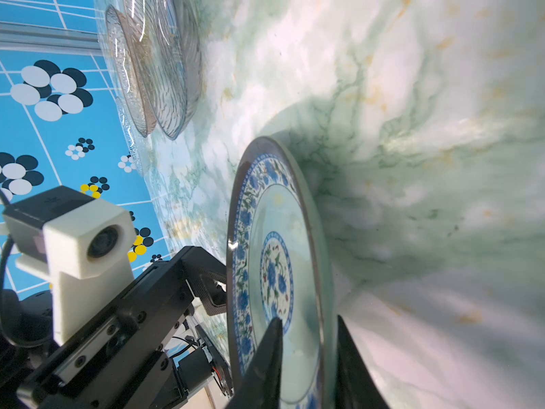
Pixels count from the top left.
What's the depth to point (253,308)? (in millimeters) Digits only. 171
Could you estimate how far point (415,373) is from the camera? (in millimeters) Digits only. 91
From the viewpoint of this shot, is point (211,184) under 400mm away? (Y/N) Y.
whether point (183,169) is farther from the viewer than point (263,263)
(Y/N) Y.
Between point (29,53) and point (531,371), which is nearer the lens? point (531,371)
